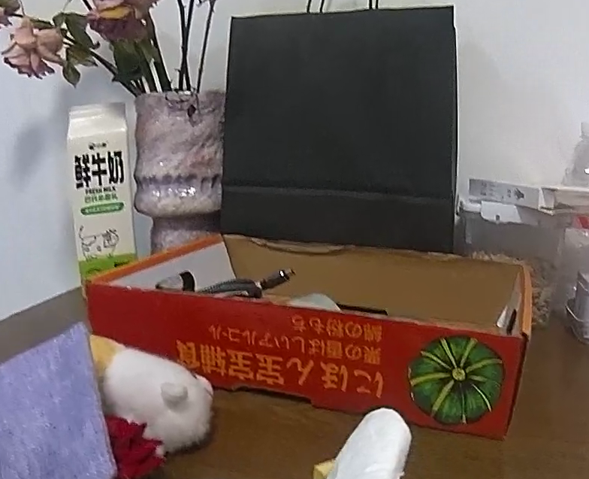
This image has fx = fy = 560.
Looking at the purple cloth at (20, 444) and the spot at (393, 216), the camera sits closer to the purple cloth at (20, 444).
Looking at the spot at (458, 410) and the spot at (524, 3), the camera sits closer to the spot at (458, 410).
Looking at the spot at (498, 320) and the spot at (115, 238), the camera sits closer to the spot at (498, 320).
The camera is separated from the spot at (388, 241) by 56.8 centimetres.
